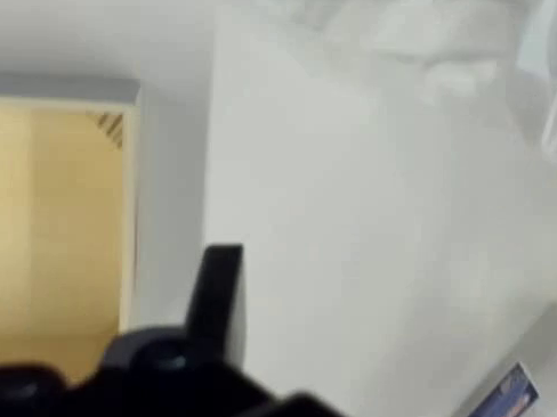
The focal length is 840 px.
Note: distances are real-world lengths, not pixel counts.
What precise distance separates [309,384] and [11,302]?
0.503 feet

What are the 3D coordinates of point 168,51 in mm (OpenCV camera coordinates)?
(-50, -71, 379)

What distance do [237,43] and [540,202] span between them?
0.172 m

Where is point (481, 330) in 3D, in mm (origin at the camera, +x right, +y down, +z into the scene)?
(106, 64, 438)

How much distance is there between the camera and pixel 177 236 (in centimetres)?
40.5

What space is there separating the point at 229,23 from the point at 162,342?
28.0 cm

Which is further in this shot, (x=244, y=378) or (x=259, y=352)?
(x=259, y=352)

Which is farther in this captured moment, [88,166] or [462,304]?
[462,304]

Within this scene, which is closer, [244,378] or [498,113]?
[244,378]

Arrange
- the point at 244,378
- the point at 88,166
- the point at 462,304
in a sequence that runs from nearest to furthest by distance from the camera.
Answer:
the point at 244,378, the point at 88,166, the point at 462,304

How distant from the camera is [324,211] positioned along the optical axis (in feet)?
1.343

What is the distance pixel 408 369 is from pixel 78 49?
0.231 m

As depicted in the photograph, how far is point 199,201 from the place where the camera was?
0.401 m

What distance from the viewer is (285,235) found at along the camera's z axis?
0.411 metres

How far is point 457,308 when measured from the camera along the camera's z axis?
433 millimetres

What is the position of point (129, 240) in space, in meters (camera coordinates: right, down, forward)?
(-0.059, 0.013, 0.339)

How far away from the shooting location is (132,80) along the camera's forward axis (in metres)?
0.381

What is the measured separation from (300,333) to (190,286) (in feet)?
0.202

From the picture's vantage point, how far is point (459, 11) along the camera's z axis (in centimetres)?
38.8

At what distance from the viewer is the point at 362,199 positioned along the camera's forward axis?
0.409 meters

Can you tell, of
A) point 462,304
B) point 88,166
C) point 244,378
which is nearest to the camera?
point 244,378

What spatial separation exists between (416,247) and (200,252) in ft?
0.353

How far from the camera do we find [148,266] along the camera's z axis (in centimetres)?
40.8
